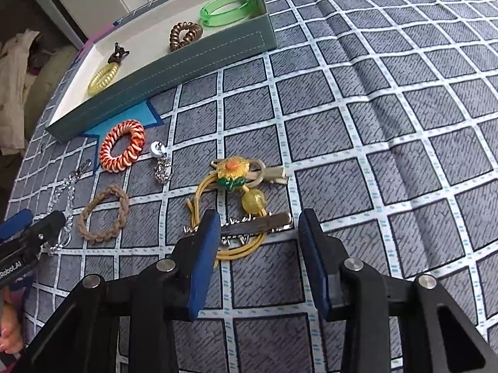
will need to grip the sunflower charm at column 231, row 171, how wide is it 1.8 cm.
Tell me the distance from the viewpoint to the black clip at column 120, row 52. 30.4 cm.
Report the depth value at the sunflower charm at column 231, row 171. 14.4 cm.
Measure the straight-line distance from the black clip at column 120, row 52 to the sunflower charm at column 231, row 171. 28.6 cm.
